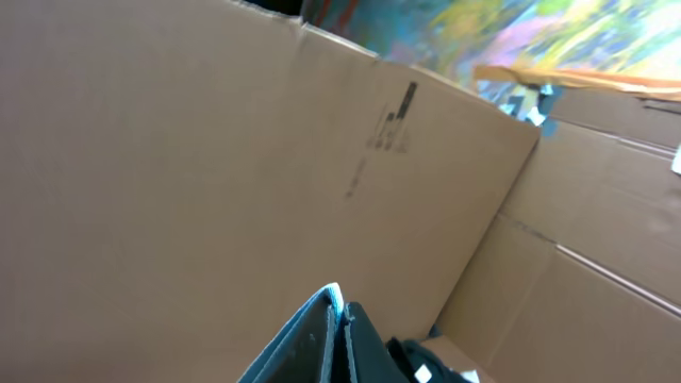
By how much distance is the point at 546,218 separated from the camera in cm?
94.0

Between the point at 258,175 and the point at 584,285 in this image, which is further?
the point at 584,285

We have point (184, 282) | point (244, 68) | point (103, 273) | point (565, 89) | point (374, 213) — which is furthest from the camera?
point (565, 89)

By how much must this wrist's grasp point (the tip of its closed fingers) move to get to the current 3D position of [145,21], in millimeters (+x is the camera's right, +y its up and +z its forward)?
(-191, 200, 239)

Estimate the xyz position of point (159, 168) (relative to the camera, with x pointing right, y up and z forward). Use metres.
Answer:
(-0.219, 0.028, 0.413)

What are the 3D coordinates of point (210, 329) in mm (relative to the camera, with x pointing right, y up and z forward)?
(-229, -238, 596)

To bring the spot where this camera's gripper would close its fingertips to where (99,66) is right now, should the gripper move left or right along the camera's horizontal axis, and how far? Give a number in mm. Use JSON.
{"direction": "left", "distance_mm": 235}

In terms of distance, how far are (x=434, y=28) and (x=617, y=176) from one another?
82.4 cm

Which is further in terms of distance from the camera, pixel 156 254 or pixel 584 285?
pixel 584 285

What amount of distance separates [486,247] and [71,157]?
104.2cm

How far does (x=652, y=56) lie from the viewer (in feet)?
2.60

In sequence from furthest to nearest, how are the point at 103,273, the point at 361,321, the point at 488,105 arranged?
the point at 488,105 → the point at 103,273 → the point at 361,321

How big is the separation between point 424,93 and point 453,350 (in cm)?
87.4

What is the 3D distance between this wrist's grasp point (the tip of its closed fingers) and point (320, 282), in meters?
0.63

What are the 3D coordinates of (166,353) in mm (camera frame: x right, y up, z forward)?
(-292, -269, 570)

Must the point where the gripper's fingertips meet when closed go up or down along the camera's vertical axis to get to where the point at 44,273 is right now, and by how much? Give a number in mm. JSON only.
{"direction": "down", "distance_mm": 62}

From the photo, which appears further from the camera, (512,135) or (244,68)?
(512,135)

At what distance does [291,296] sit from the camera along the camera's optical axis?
674 millimetres

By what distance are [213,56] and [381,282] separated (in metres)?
0.64

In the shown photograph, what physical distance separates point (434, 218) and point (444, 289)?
361mm

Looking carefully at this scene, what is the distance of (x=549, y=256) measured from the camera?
3.033ft

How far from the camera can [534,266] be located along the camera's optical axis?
3.124ft

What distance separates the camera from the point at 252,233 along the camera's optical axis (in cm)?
54.2

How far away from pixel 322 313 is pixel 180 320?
1.844 feet

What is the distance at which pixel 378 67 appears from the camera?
523 mm

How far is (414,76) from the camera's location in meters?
0.57

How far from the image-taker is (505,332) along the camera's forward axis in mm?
1007
